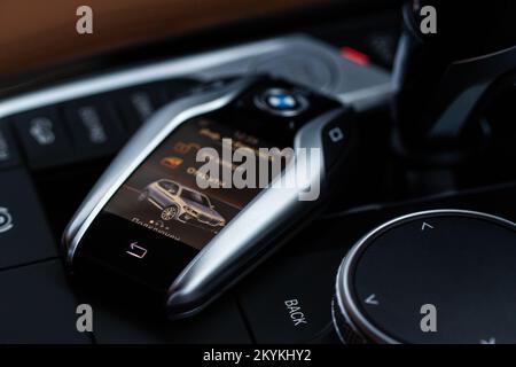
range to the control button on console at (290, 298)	38.5 centimetres
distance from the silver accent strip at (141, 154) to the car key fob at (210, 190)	2.6 centimetres
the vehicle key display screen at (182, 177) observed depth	39.3 centimetres
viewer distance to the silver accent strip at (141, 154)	40.0 centimetres
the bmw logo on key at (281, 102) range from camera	41.8 centimetres
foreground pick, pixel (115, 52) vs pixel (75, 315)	Pixel (75, 315)
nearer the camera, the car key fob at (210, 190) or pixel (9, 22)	The car key fob at (210, 190)
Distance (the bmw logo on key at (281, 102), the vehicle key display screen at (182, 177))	4.4 centimetres
